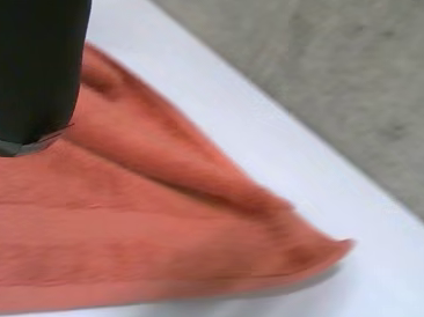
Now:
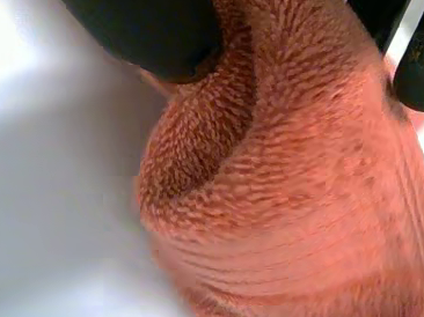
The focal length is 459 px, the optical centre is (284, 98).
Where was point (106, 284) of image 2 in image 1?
out of view
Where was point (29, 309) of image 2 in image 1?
out of view
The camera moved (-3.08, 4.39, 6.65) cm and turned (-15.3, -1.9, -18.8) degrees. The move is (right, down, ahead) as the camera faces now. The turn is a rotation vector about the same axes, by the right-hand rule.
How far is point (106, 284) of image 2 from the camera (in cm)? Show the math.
In image 1: out of view, so can't triangulate
Depth by eye ≈ 15.6 cm
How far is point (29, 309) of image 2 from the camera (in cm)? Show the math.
In image 1: out of view, so can't triangulate
Depth by eye ≈ 13.7 cm
